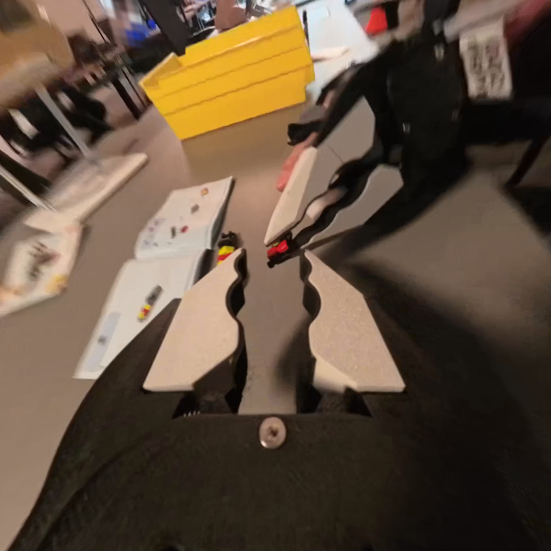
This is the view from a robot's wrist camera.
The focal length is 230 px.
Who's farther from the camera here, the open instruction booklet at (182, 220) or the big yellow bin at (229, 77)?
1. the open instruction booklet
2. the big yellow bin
2
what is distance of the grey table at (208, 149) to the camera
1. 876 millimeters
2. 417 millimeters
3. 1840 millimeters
2
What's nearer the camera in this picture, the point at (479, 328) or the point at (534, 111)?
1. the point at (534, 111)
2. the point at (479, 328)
2
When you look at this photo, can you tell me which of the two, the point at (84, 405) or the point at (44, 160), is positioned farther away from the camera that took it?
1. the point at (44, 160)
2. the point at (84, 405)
1
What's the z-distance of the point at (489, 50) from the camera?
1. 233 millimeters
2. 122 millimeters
2
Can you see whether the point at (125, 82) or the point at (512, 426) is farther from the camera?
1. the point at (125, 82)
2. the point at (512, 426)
1
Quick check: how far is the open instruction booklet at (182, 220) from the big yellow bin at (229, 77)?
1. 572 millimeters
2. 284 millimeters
2
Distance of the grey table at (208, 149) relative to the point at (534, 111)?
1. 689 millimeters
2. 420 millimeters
2
